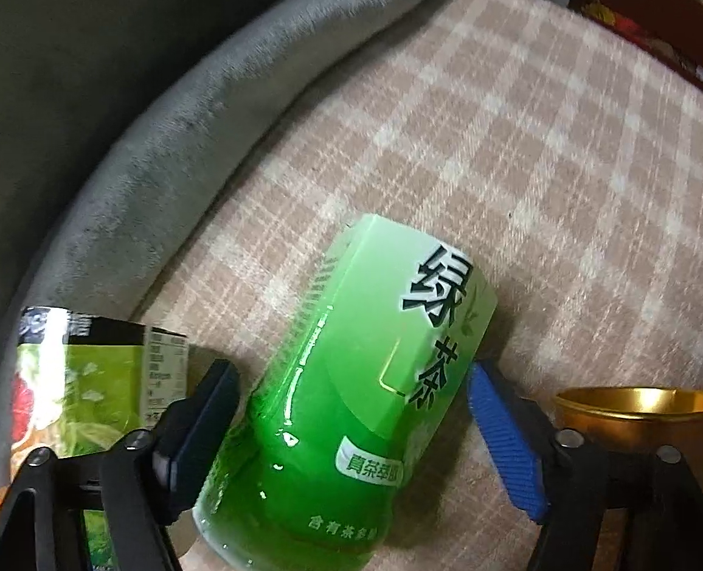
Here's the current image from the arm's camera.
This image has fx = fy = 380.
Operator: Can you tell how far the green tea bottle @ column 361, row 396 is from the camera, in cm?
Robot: Maybe 9.4 centimeters.
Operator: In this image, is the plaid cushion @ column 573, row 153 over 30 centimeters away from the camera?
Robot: no
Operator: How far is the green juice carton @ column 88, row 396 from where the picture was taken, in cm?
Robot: It's about 9.5 centimeters away.
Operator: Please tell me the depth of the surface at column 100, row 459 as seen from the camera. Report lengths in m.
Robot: Estimated at 0.066 meters.
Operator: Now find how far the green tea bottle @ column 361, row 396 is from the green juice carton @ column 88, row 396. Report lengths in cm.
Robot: Around 8.7 centimeters, point to point.
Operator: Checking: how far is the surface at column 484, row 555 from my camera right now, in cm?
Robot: 12.4 centimeters.
